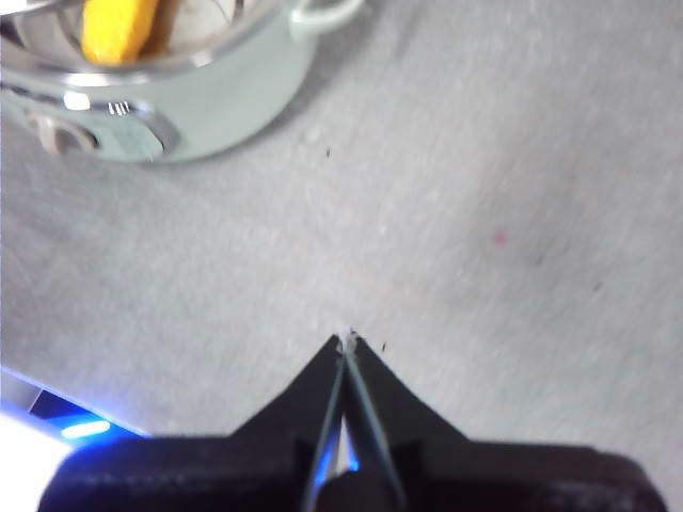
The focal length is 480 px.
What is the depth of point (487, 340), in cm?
38.7
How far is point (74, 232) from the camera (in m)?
0.368
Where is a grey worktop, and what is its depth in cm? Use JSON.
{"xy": [480, 212], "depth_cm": 40.4}
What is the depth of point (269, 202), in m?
0.388
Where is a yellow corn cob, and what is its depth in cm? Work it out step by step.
Location: (116, 29)
Endpoints: (81, 33), (149, 33)
Size in pixels = 149 - 81 = 68 px
Physical size ≈ 4.1 cm
Depth = focal length * physical size / size in pixels = 480 * 4.1 / 68 = 28.9 cm
